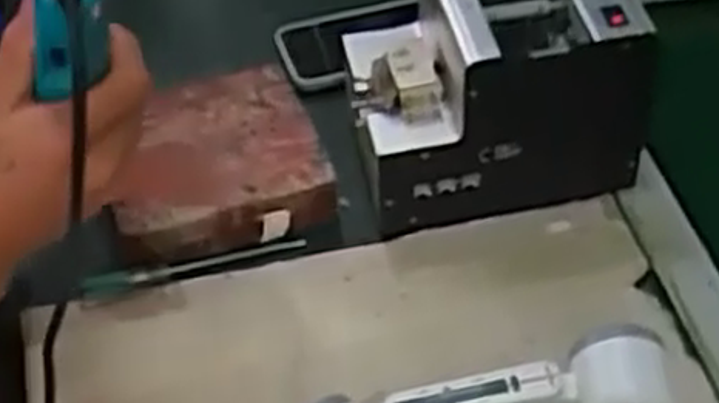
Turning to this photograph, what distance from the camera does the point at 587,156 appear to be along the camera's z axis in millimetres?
753

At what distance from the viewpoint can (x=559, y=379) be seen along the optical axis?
2.143ft

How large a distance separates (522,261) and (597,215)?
2.78 inches

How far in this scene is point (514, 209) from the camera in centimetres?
77.9

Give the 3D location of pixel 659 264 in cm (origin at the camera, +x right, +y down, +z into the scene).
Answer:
(19.7, 4.1, 75.0)

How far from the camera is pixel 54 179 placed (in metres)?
0.566

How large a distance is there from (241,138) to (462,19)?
0.184 meters

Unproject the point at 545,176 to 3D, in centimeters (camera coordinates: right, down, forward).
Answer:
(12.2, -1.6, 75.7)

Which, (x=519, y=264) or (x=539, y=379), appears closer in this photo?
(x=539, y=379)

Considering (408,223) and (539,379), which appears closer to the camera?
(539,379)

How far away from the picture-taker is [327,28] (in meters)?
0.883

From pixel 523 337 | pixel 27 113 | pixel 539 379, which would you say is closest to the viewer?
pixel 27 113

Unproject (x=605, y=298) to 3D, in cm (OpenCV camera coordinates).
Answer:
(15.6, 6.2, 72.8)

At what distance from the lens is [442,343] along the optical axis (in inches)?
28.10

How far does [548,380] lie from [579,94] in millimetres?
179

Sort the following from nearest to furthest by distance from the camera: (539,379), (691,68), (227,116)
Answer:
1. (539,379)
2. (227,116)
3. (691,68)

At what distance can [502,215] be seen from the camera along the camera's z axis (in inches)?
30.77

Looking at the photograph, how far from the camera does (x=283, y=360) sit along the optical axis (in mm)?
707

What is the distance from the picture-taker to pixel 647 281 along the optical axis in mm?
735

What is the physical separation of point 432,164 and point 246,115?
142 millimetres

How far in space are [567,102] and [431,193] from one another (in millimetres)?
107

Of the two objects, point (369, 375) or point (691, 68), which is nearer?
point (369, 375)

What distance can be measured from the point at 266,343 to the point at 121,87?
21.4 centimetres
